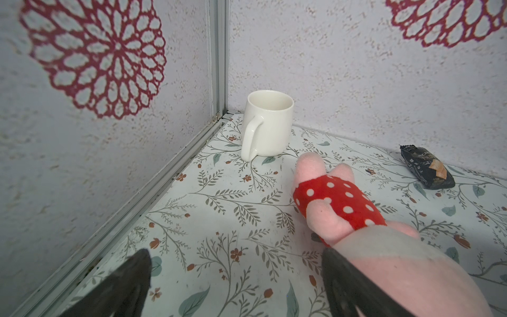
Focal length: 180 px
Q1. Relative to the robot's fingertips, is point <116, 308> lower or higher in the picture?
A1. lower

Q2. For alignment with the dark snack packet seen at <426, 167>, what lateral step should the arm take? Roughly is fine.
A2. 12 inches right

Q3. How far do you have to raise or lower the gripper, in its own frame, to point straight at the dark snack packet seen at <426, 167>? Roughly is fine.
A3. 2 inches down

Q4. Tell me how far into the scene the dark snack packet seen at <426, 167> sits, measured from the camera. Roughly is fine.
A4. approx. 11 inches

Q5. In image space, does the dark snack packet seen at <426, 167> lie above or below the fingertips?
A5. above

